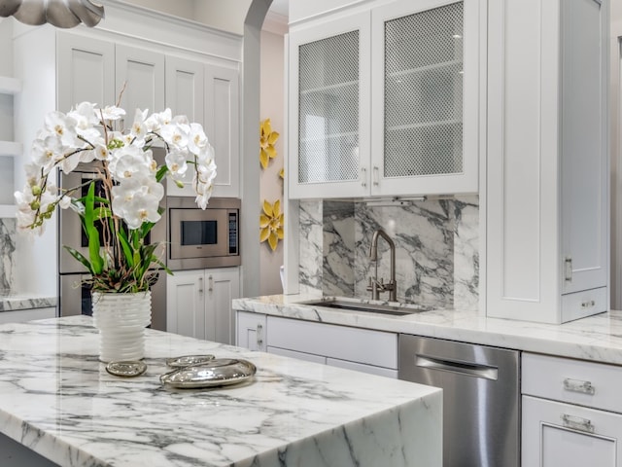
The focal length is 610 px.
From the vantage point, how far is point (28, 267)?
145 inches

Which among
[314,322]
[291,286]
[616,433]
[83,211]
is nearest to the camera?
[83,211]

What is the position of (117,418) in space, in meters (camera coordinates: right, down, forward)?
(-0.37, 0.35, 1.17)

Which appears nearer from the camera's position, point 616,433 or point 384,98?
point 616,433

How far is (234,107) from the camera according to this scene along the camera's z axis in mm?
4328

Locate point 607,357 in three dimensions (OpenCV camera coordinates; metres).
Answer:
(0.96, 0.40, 1.98)

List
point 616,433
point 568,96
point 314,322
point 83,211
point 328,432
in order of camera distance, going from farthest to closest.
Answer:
point 314,322, point 568,96, point 616,433, point 83,211, point 328,432

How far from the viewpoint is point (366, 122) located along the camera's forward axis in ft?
10.1

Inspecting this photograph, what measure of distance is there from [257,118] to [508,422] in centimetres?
294

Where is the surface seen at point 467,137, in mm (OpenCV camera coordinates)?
(686, -419, 2688)

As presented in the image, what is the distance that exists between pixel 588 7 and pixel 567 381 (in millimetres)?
1598

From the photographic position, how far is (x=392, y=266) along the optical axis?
10.7 feet

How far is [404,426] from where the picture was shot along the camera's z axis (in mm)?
1287

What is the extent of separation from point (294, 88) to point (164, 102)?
0.96 metres

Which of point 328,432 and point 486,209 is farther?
point 486,209

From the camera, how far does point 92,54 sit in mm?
3568

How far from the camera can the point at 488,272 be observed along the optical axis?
8.61 ft

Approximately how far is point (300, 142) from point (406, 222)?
2.44 ft

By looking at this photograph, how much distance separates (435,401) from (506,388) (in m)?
0.95

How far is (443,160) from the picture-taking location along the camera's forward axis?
9.18ft

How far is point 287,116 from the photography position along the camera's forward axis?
3.50 meters

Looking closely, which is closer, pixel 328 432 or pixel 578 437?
pixel 328 432

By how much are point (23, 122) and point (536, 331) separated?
3116 millimetres
